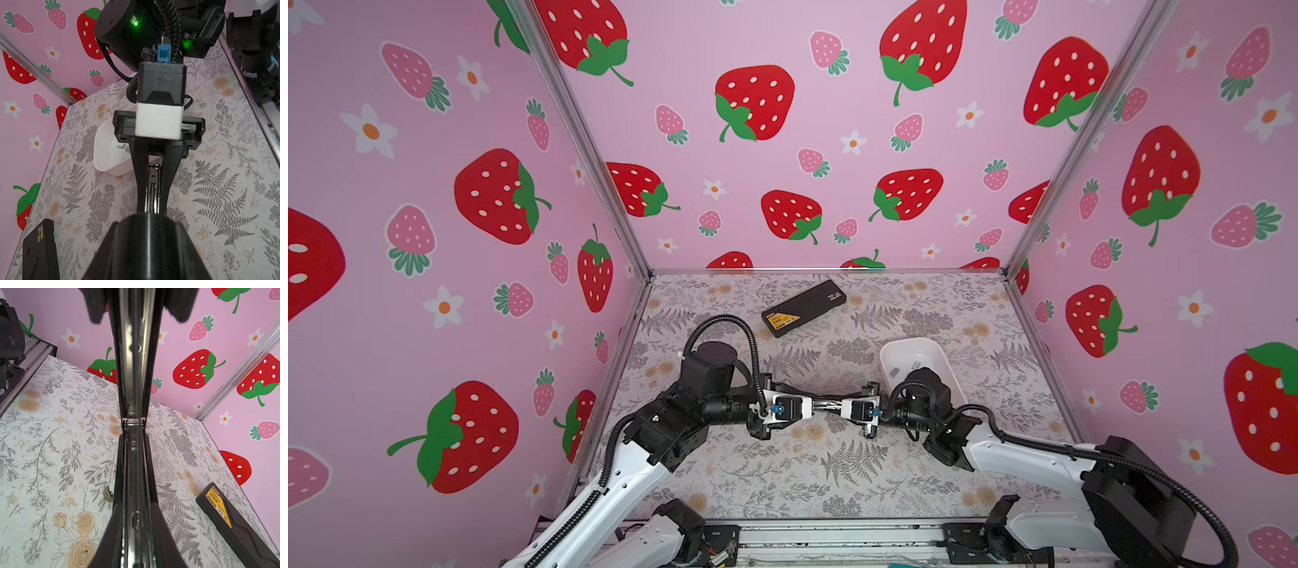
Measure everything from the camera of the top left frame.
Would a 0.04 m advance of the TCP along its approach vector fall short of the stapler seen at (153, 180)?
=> yes
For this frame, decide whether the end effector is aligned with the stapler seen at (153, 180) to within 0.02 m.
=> no
